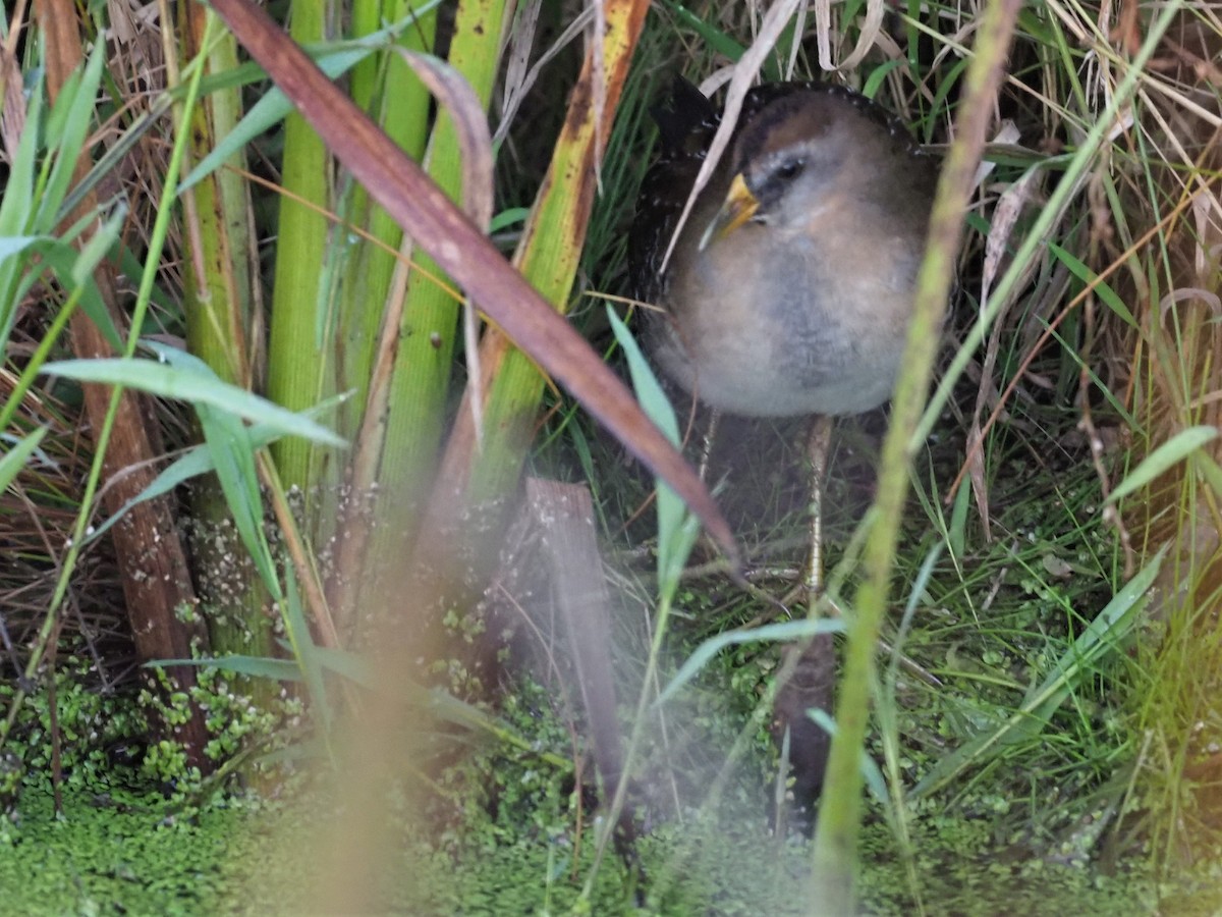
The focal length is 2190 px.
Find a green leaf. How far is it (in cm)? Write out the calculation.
Position in the image: (191, 391)
Opposite edges: (48, 365), (343, 442)
Apparent span = sqrt((343 - 48)^2 + (442 - 365)^2) = 305 px
Physical span ≈ 7.0 cm
Depth = focal length * physical span / apparent span = 2190 * 7.0 / 305 = 50.3 cm
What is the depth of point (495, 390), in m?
0.600
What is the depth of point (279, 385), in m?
0.599
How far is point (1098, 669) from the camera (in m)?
0.636
